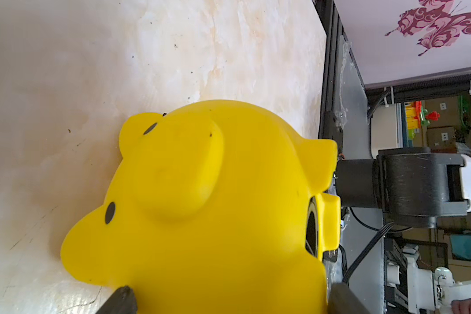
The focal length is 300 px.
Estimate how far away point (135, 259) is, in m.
0.10
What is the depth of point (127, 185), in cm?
11.3
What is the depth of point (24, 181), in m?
0.12
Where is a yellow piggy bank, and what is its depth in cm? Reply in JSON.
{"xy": [209, 221], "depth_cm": 9.8}
